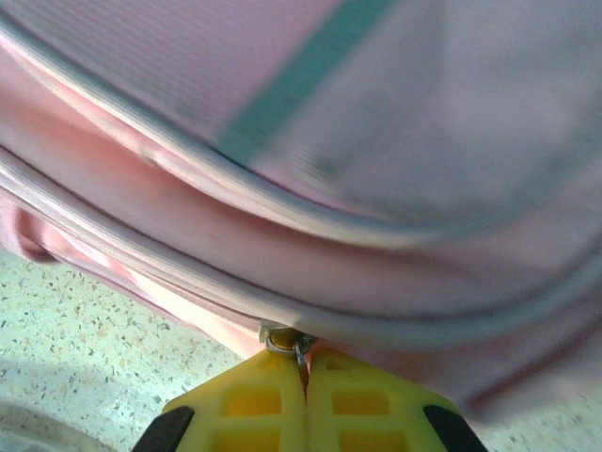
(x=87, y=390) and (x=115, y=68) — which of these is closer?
(x=115, y=68)

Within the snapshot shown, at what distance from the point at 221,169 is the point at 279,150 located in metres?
0.012

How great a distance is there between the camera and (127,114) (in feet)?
0.226

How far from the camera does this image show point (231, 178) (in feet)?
0.228

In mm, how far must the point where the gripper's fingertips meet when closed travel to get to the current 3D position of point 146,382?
136

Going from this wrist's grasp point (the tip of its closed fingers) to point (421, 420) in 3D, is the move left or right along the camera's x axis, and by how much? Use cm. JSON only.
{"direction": "right", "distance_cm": 1.8}

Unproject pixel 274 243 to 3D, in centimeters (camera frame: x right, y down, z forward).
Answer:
(-0.6, 0.3, 7.8)

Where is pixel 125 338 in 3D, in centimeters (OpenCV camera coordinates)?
(-9.5, 5.8, 19.7)

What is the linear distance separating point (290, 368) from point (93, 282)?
172mm

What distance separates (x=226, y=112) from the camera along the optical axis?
0.070 meters

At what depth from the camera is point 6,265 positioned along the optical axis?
8.47 inches

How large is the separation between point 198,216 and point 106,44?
3.7cm

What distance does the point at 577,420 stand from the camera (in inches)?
6.28

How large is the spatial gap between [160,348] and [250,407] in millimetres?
139

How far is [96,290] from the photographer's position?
0.669 ft

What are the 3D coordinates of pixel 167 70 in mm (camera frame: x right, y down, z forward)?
(-25, -30, 69)

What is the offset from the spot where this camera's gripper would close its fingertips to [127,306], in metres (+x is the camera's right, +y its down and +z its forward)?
(-0.097, 0.007, 0.106)

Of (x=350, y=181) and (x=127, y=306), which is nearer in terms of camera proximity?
(x=350, y=181)

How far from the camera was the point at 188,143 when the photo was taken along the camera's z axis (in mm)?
69

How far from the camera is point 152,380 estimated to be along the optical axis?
19.1 cm

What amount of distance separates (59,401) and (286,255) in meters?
0.194

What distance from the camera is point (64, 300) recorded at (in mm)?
206

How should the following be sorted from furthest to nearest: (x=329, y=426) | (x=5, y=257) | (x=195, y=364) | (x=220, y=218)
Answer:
1. (x=5, y=257)
2. (x=195, y=364)
3. (x=220, y=218)
4. (x=329, y=426)

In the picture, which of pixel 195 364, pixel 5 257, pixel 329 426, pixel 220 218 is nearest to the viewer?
pixel 329 426

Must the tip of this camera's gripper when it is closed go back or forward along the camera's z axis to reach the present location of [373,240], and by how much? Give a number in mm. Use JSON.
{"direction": "back", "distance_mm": 18}

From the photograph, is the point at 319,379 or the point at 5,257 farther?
the point at 5,257

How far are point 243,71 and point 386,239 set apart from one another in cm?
4.3
